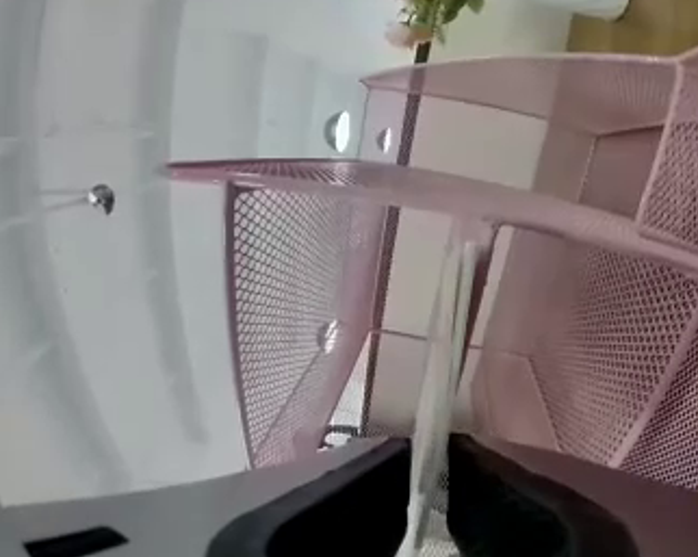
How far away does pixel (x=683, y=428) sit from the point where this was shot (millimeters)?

120

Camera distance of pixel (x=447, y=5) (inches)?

12.1

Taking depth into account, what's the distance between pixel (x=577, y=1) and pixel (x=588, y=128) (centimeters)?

15.9

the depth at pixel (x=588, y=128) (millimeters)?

285

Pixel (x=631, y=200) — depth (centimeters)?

22.4

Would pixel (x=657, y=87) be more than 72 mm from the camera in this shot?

Yes

